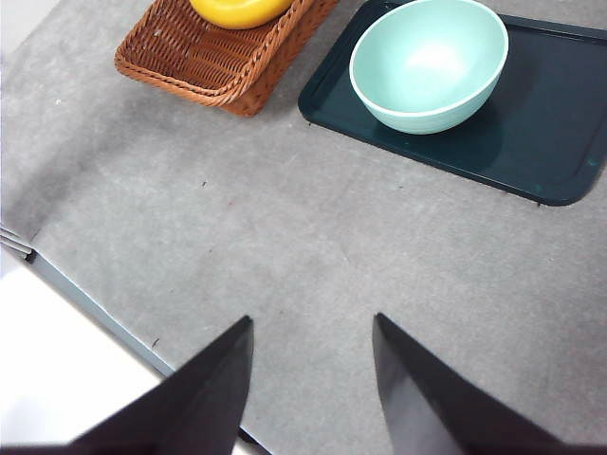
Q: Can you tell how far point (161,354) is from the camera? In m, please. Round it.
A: Looks like 0.37 m.
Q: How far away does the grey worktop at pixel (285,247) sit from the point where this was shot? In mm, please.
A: 370 mm from the camera.
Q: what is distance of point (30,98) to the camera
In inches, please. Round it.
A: Somewhere near 24 in.
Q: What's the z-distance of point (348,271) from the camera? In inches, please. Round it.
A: Maybe 13 in.
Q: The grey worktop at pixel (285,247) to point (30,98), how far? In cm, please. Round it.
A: ~48 cm
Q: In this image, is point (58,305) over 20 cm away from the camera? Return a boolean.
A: true
